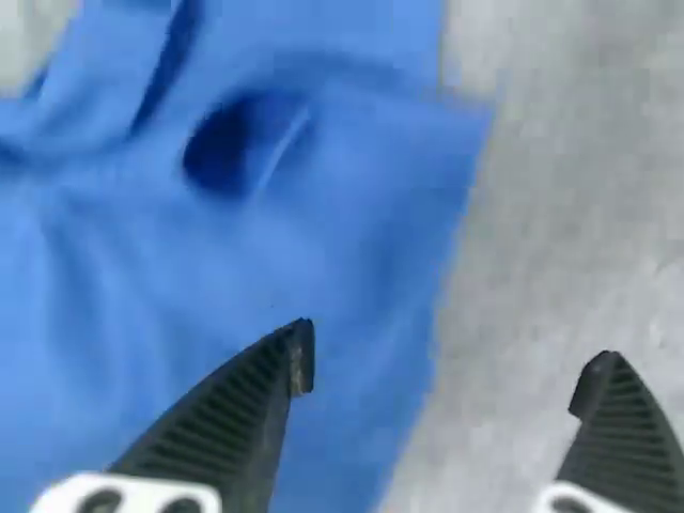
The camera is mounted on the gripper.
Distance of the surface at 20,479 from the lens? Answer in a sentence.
The surface at 20,479 lies at roughly 0.184m from the camera.
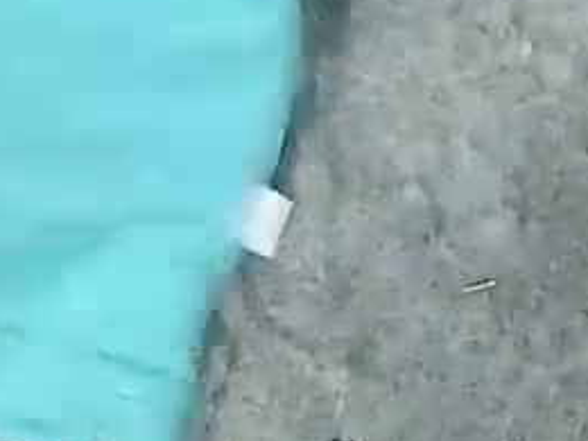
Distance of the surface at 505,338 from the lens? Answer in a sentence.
The surface at 505,338 lies at roughly 0.223m from the camera.
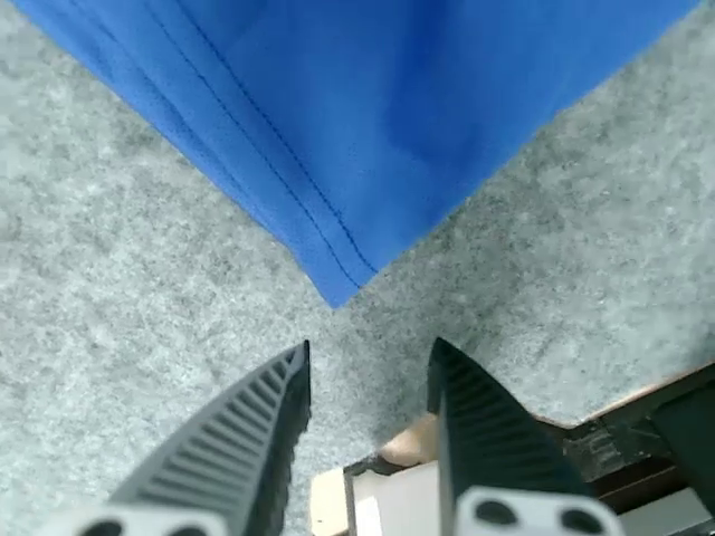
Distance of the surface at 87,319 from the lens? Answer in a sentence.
The surface at 87,319 lies at roughly 0.156m from the camera.
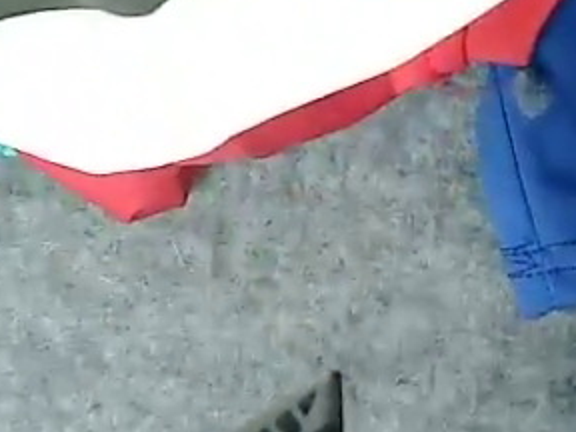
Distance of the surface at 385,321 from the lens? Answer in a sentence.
The surface at 385,321 lies at roughly 0.204m from the camera.
